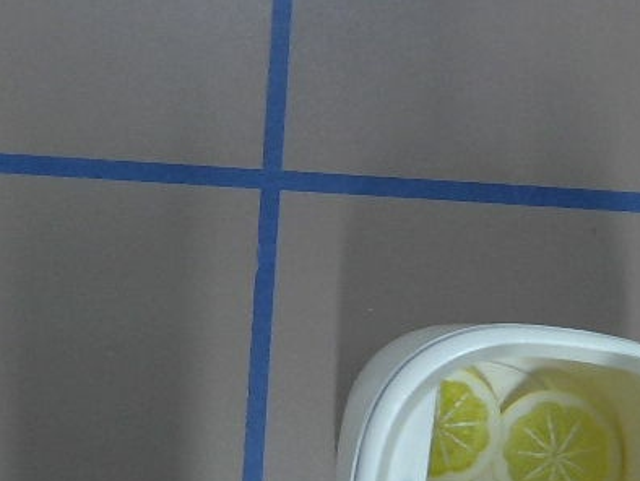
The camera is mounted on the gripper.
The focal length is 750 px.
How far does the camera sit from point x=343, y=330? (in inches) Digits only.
14.8
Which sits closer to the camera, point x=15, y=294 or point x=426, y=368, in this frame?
point x=426, y=368
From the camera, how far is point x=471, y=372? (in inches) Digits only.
14.5
